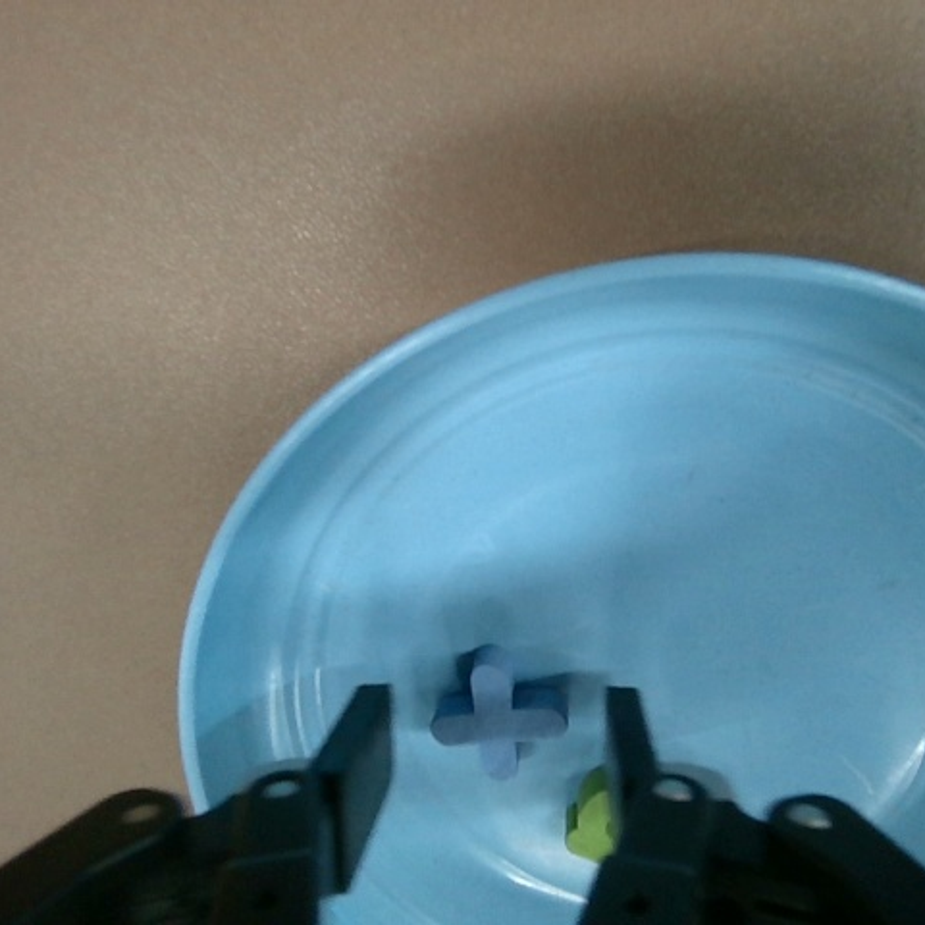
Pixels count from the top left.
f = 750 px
**Question:** Which direction along each gripper axis, and how far, to get the fingertips on the blue plate at (787, 496) in meters?
**Answer:** right by 0.060, up by 0.058 and back by 0.008

